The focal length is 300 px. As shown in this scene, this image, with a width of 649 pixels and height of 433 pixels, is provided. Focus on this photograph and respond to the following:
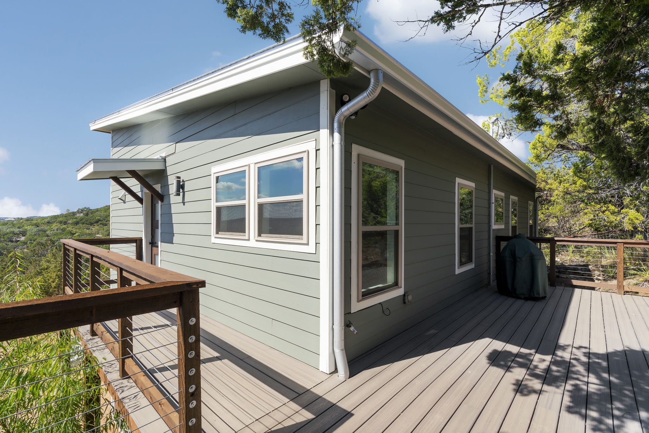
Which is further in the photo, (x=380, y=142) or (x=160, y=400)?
(x=380, y=142)

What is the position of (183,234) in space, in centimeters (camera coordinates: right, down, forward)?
(-207, 27, 440)

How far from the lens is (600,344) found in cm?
319

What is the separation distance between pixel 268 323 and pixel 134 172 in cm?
338

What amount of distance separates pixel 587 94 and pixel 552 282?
161 inches

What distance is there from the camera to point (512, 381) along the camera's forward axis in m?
2.42

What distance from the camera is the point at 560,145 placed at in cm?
1025

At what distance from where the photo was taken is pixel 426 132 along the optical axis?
406 cm

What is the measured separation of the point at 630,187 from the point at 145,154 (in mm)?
12132

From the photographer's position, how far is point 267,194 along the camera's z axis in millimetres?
3074

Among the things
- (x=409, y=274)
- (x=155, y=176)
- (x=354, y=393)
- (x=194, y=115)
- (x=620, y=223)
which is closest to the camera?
(x=354, y=393)

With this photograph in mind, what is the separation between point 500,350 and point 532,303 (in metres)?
2.22

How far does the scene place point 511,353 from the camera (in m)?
2.94

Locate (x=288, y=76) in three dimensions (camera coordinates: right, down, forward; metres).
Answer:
(-0.31, -1.21, 2.60)

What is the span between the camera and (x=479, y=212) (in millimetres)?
5742

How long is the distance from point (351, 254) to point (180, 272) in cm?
300

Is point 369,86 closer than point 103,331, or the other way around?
point 369,86

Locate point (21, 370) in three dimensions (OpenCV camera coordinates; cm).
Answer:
(-260, 132, 258)

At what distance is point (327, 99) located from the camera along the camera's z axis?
8.26 feet

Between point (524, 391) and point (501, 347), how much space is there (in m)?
0.85

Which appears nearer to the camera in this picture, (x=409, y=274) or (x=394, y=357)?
(x=394, y=357)

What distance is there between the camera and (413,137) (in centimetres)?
376

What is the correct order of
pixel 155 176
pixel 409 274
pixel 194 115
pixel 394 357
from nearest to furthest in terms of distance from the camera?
pixel 394 357, pixel 409 274, pixel 194 115, pixel 155 176
